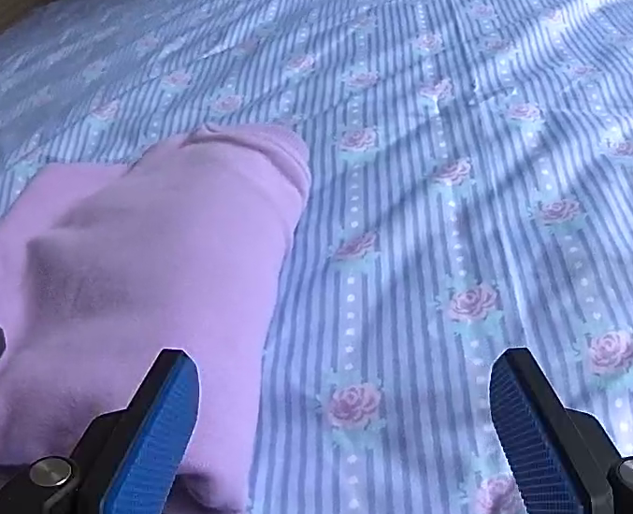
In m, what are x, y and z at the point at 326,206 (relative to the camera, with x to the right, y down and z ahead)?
(0.005, -0.027, 0.307)

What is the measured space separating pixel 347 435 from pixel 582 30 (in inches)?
14.21

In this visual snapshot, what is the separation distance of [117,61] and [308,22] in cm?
21.6

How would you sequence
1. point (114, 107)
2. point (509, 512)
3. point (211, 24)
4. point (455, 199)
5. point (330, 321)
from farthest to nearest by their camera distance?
point (211, 24)
point (114, 107)
point (455, 199)
point (330, 321)
point (509, 512)

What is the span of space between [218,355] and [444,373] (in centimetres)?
8.8

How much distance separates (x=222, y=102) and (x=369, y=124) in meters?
0.13

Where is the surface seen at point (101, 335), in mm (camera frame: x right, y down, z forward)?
(-80, 30, 204)

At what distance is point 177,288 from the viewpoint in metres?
0.21

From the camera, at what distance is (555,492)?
0.261 ft

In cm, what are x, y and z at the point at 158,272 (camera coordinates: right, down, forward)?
(-6.1, 0.7, 21.8)

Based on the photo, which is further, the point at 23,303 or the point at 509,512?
the point at 23,303

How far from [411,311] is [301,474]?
0.280 feet

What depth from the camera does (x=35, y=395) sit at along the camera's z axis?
0.19 meters

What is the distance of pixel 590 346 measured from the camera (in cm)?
20.9

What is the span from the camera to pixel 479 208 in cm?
27.9

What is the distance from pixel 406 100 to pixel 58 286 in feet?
0.78

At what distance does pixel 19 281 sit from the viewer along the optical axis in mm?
248

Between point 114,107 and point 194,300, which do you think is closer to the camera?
point 194,300

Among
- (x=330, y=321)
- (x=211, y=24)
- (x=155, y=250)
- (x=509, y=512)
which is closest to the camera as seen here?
(x=509, y=512)

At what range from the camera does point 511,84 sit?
0.35 m

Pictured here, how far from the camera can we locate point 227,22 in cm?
57.4

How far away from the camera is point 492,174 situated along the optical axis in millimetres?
294

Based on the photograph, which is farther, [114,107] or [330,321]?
[114,107]
